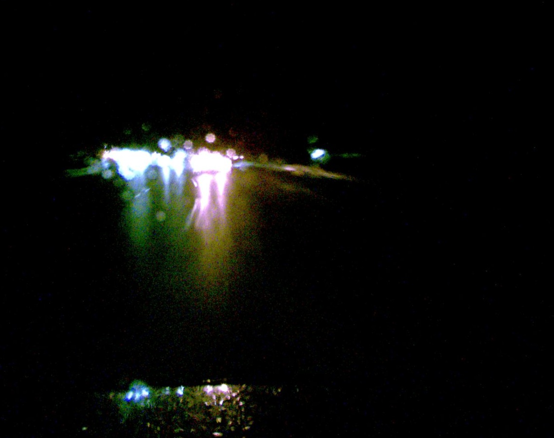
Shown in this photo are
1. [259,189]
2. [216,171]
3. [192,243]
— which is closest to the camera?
[192,243]

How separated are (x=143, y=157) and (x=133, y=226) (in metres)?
59.7

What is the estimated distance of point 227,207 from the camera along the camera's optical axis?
516 inches

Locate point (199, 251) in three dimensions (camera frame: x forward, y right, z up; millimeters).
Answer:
(7628, -1313, -551)

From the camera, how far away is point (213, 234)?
30.0ft

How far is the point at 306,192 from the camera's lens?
16377 millimetres

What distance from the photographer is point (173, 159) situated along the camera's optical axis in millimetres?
53234

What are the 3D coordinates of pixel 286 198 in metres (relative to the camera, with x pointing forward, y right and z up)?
(14.59, 0.32, 0.65)

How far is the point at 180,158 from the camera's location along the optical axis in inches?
2121

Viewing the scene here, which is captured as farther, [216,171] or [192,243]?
[216,171]

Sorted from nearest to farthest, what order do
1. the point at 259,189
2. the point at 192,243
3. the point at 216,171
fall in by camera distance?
the point at 192,243 → the point at 259,189 → the point at 216,171

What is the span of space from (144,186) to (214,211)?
1119cm

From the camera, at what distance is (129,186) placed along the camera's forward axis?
22.4 meters

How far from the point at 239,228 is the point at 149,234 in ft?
6.21

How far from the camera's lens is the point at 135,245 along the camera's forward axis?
8.31 m

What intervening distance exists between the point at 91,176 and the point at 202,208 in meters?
19.0

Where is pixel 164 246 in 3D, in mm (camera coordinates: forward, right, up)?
(8112, -2045, -518)

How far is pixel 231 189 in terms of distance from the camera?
1903 cm

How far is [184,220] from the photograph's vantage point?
10.9 metres

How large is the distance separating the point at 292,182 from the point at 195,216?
9.12 meters

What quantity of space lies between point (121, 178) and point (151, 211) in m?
18.7

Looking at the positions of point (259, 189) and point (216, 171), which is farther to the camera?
point (216, 171)
